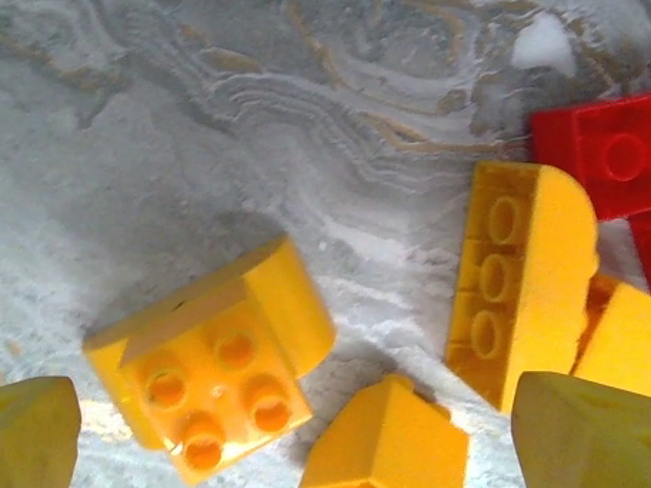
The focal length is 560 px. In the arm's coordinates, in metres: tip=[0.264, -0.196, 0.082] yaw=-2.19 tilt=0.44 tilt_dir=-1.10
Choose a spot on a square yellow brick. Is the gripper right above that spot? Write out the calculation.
Square yellow brick: at (212, 357)
Spot straight below the gripper: (266, 351)
Gap right in the image ≈ -0.012 m
Gap up in the image ≈ -0.001 m
Image right, in the arm's axes = (cos(yaw), sin(yaw)) = (cos(-2.19), sin(-2.19)) = (-0.580, -0.814)
Image up, in the arm's axes = (-sin(yaw), cos(yaw)) = (0.814, -0.580)
Move = gap right × image right + gap up × image up = -0.012 × (-0.580, -0.814) + (-0.001) × (0.814, -0.580) = (0.006, 0.010) m
New position = tip + move = (0.264, -0.196) + (0.006, 0.010) = (0.270, -0.186) m
Length of the move = √(0.006² + 0.010²) = 0.012 m
Lined up (within 0.02 m)? 0.012 < 0.02, so yes
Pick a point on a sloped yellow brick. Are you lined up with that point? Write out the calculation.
Sloped yellow brick: at (386, 457)
Spot straight below the gripper: (266, 351)
Gap right in the image ≈ 0.034 m
Gap up in the image ≈ -0.035 m
Image right, in the arm's axes = (cos(yaw), sin(yaw)) = (cos(-2.19), sin(-2.19)) = (-0.580, -0.814)
Image up, in the arm's axes = (-sin(yaw), cos(yaw)) = (0.814, -0.580)
Move = gap right × image right + gap up × image up = 0.034 × (-0.580, -0.814) + (-0.035) × (0.814, -0.580) = (-0.048, -0.007) m
New position = tip + move = (0.264, -0.196) + (-0.048, -0.007) = (0.216, -0.203) m
Length of the move = √((-0.048)² + (-0.007)²) = 0.049 m
Lined up (within 0.02 m)? 0.049 ≥ 0.02, so no
